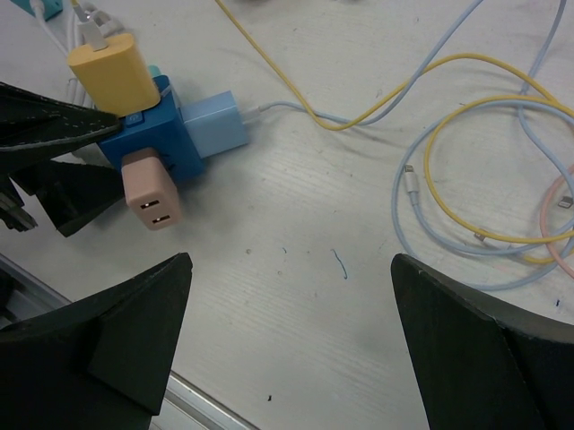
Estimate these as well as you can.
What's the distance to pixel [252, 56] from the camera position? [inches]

That's 12 inches.

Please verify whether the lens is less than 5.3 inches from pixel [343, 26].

no

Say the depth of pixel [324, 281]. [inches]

Pixel [324, 281] sits about 10 inches away.

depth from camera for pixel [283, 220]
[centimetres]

Looks like 28 centimetres.

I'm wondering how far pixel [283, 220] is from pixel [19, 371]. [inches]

I'd say 9 inches.

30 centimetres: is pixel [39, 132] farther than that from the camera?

no

